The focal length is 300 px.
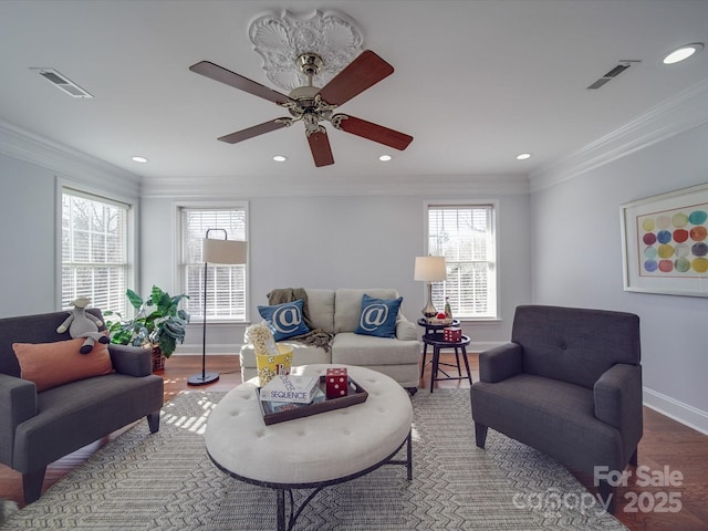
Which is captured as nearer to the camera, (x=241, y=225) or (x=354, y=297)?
(x=354, y=297)

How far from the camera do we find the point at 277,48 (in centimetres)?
164

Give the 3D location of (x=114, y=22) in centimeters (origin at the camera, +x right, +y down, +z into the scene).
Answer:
(-119, -121, 149)

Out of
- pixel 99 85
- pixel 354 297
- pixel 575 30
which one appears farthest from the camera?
pixel 354 297

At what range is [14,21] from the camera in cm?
148

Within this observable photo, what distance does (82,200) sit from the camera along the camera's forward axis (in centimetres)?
343

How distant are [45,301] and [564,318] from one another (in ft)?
14.9

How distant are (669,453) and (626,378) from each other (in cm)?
98

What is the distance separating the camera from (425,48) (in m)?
1.68

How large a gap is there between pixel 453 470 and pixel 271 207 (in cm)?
362

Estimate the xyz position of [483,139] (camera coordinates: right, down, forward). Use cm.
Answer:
(128, -124, 296)

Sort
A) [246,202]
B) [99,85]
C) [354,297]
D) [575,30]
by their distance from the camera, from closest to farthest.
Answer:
[575,30] → [99,85] → [354,297] → [246,202]

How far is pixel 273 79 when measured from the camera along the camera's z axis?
1.91 metres

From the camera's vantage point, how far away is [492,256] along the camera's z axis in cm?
425

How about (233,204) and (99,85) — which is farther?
(233,204)

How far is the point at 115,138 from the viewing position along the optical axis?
2.88 metres

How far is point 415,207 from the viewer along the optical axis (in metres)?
4.21

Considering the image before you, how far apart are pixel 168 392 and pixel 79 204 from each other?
2361mm

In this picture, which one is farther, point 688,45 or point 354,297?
point 354,297

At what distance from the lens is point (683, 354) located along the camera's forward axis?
2.36 m

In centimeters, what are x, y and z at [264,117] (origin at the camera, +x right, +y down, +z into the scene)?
(-73, -121, 245)

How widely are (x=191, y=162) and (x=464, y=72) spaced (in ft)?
10.0

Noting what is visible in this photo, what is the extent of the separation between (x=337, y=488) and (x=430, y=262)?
225 cm
